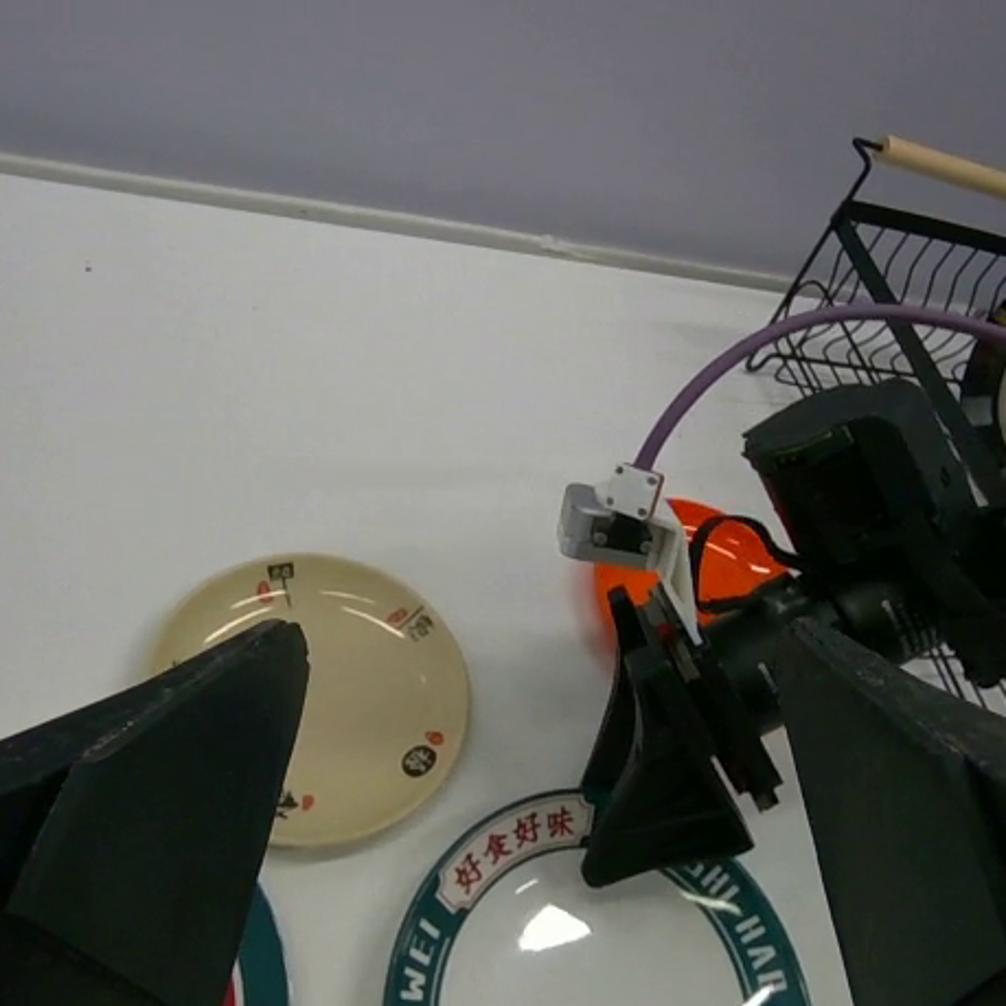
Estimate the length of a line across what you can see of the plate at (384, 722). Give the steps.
Physical size ≈ 14.9 cm
Edge pixels: (244, 564), (411, 811)
Size in pixels = √((411 - 244)² + (811 - 564)²) = 298 px
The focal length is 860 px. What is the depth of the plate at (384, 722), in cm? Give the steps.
Distance = focal length × physical size / size in pixels = 860 × 14.9 / 298 = 43.0 cm
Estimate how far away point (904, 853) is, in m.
0.095
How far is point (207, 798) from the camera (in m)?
0.111
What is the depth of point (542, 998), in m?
0.373
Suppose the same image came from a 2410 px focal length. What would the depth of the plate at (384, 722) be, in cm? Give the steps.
Distance = focal length × physical size / size in pixels = 2410 × 14.9 / 298 = 120.5 cm
